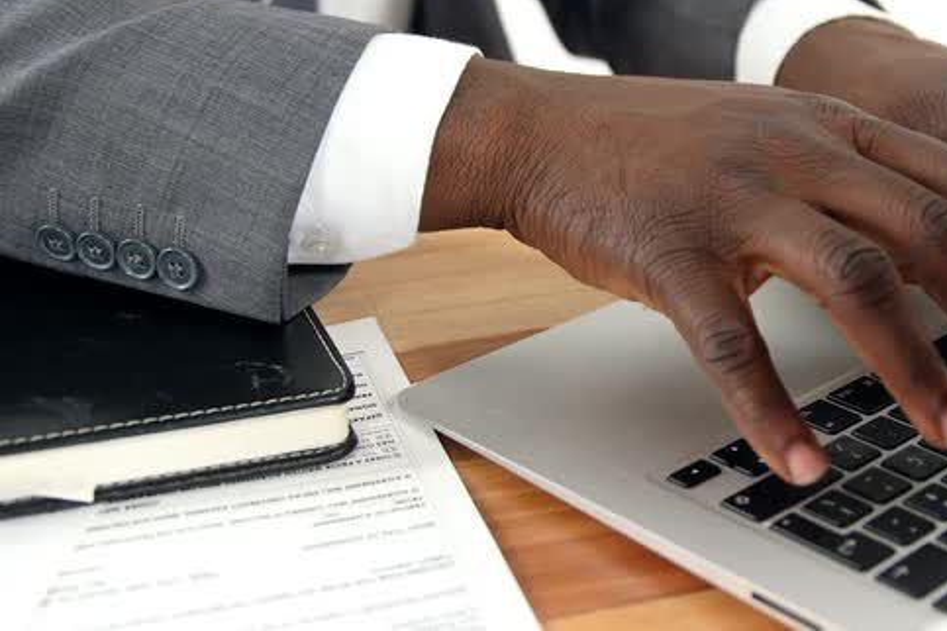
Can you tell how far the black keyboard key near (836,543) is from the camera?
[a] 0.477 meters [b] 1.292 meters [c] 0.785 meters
a
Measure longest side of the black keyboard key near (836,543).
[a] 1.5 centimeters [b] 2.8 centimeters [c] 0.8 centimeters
b
